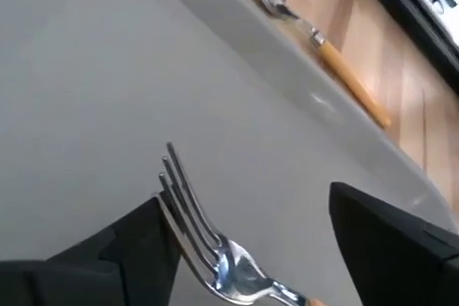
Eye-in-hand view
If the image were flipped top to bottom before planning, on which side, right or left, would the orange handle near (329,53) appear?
Right.
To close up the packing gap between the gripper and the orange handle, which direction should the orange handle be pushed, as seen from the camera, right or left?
Left.
